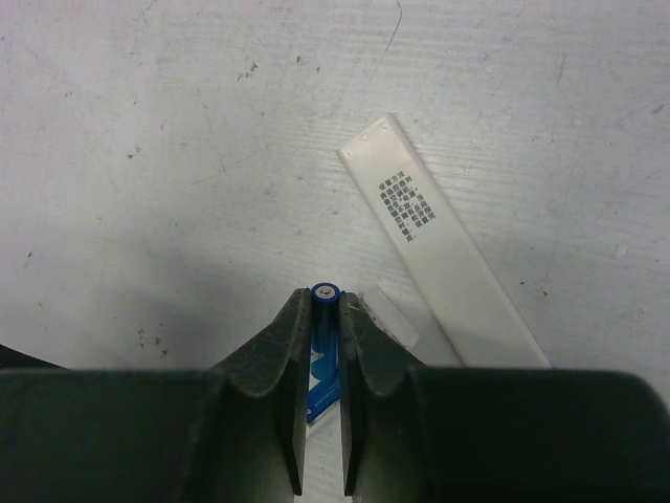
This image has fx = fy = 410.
Tell me the distance between the camera and the surface at (x=456, y=293). Report lengths in cm. Round it. -> 17
Determine whether the surface at (x=367, y=87) is positioned farther from the camera than the surface at (x=23, y=476). (yes/no) -> yes
What's the straight distance from the surface at (x=95, y=363) over to the surface at (x=23, y=476), in cm? Round it. -> 24
what's the gap in depth from the surface at (x=533, y=38) to the surface at (x=95, y=363)
Report lengths in cm. Round it. -> 8
Farther one, the surface at (x=79, y=124) or the surface at (x=424, y=69)? -> surface at (x=79, y=124)
